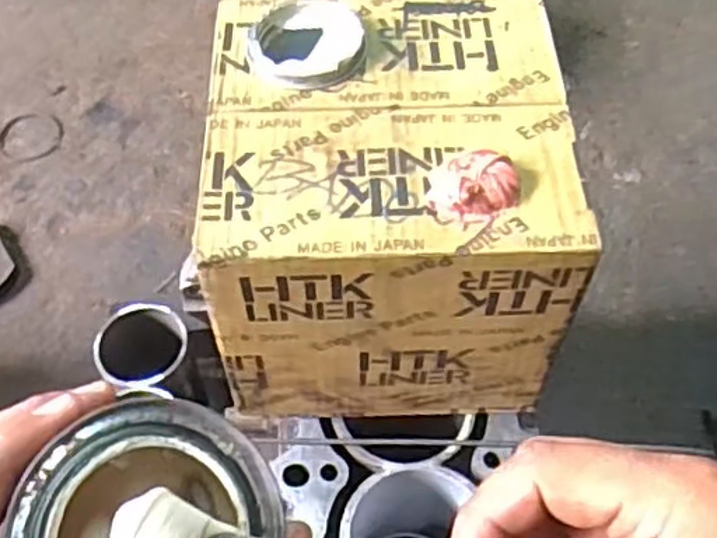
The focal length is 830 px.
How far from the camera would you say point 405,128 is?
404 millimetres

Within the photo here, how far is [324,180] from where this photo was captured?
388mm

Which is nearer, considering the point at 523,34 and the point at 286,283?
the point at 286,283

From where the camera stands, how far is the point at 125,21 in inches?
44.81

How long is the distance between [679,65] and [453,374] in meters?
0.766

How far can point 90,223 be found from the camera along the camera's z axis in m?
0.935

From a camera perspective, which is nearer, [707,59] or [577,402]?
[577,402]

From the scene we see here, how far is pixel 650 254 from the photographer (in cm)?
88.3

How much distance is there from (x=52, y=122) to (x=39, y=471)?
0.877 metres

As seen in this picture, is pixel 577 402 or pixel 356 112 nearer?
pixel 356 112

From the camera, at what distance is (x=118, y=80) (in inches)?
42.18

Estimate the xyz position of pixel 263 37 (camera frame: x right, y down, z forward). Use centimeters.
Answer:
(-5.1, -12.4, 43.6)

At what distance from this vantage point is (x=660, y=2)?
111.1 centimetres

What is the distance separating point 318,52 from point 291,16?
3.2 centimetres

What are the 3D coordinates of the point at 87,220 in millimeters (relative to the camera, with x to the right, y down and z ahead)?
(-310, -56, 938)

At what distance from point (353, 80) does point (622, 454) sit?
254 mm

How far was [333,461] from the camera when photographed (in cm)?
48.8

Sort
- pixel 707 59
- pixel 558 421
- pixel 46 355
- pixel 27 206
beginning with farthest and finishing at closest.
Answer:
pixel 707 59 > pixel 27 206 > pixel 46 355 > pixel 558 421

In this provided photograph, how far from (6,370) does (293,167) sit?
567mm

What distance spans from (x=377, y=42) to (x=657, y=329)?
539 millimetres

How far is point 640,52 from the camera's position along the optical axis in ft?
3.482

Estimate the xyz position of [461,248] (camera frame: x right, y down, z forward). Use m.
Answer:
(0.045, -0.009, 0.366)

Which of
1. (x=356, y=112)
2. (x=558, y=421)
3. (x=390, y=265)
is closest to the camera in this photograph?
(x=390, y=265)
